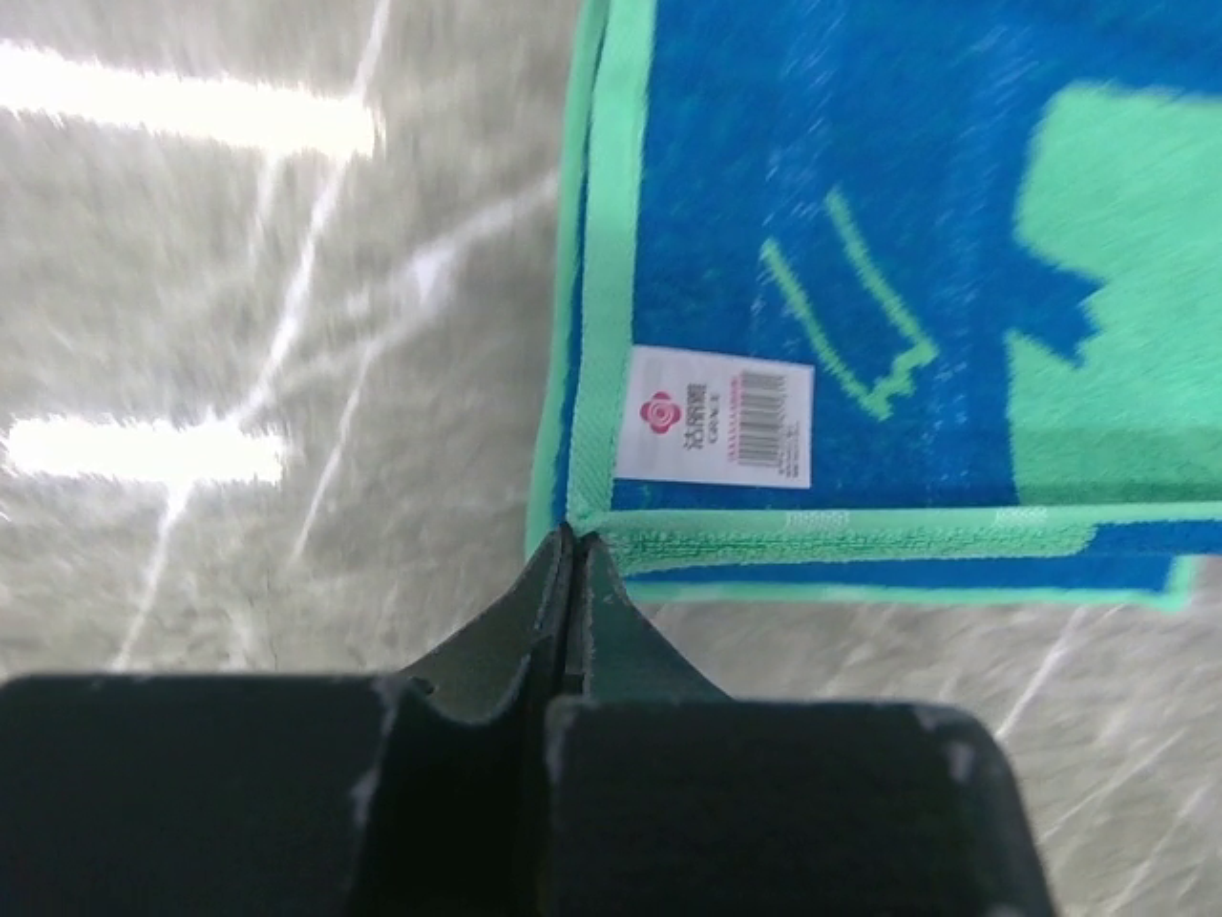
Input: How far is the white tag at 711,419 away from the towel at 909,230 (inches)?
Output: approximately 3.0 inches
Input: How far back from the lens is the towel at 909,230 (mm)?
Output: approximately 204 millimeters
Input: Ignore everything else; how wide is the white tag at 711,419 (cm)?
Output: approximately 3.4 centimeters
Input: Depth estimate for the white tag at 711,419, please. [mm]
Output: approximately 200 millimeters
